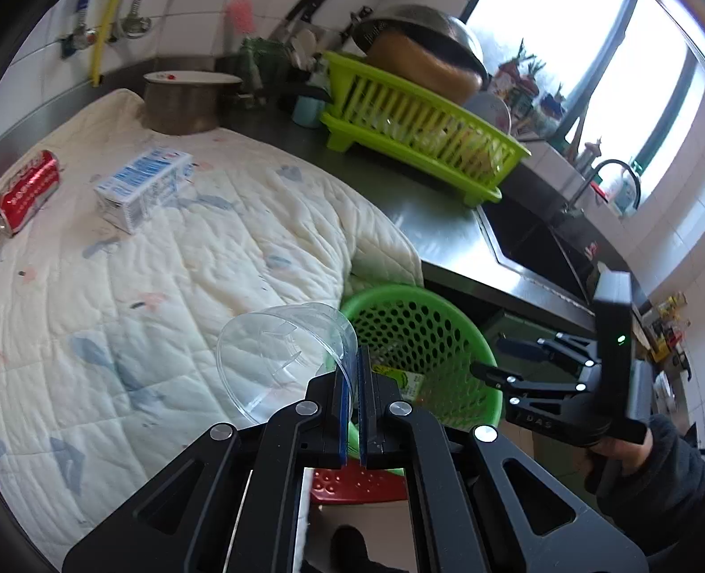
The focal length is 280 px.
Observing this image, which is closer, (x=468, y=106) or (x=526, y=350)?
(x=526, y=350)

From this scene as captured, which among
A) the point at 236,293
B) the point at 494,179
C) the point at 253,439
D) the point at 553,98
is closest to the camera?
the point at 253,439

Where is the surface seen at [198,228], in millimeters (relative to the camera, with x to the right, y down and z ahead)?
(-156, -58, 243)

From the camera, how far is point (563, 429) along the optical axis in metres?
0.126

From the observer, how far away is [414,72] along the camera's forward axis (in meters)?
0.338

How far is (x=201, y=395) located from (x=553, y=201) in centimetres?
107.1

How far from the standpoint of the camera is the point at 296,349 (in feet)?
0.674

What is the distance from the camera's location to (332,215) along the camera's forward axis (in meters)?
0.317

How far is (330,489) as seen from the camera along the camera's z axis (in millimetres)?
399

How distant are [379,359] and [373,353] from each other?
0.92 inches

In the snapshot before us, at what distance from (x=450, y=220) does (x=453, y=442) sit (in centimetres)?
44.9

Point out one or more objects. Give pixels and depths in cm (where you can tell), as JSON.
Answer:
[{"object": "red can", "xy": [27, 189]}, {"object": "blue-and-white box", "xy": [143, 187], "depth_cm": 19.6}, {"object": "quilt", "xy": [182, 272], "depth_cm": 20.9}, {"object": "bin", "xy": [419, 339], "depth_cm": 46.6}, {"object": "clear plastic cup", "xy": [280, 352]}]

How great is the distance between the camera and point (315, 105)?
46.8 centimetres

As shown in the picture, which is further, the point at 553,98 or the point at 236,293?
the point at 553,98

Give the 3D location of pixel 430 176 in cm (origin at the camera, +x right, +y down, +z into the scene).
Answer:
(17.2, -24.2, 55.9)

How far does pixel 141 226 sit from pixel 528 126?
3.164 feet

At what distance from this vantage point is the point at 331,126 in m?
0.419

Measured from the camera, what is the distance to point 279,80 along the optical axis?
19.10 inches
